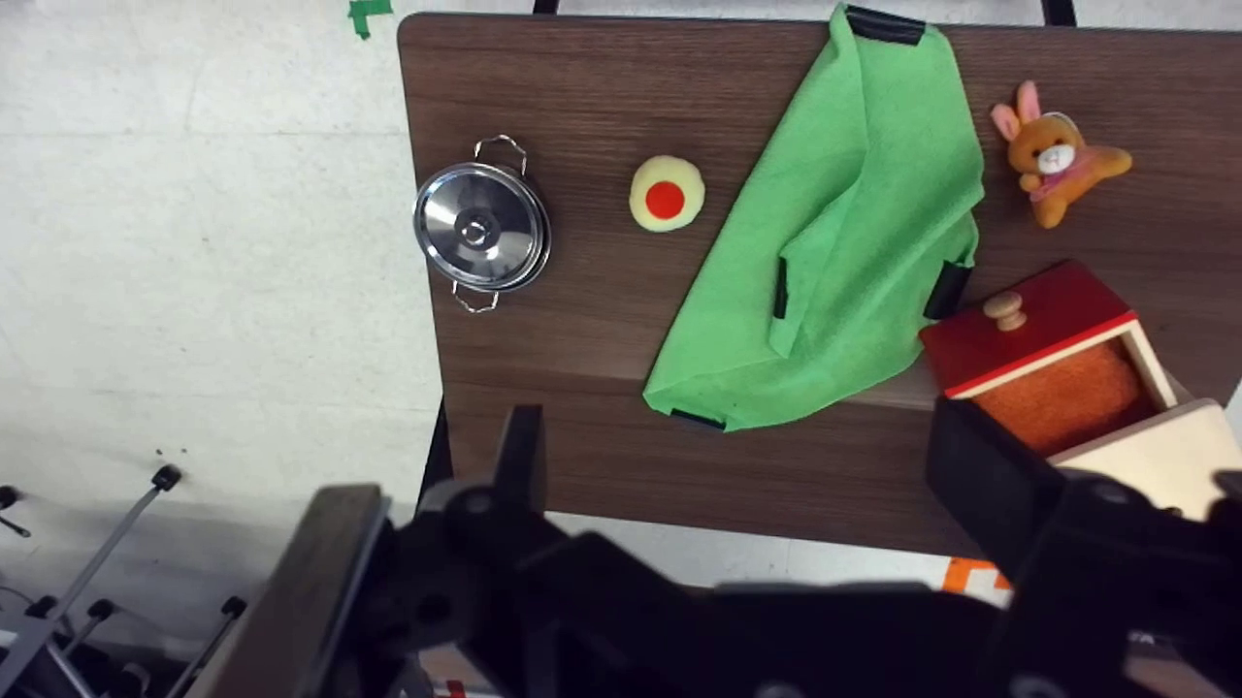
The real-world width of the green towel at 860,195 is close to 161 millimeters.
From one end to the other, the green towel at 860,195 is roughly 322 millimeters.
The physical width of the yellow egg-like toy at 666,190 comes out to 53 millimeters.
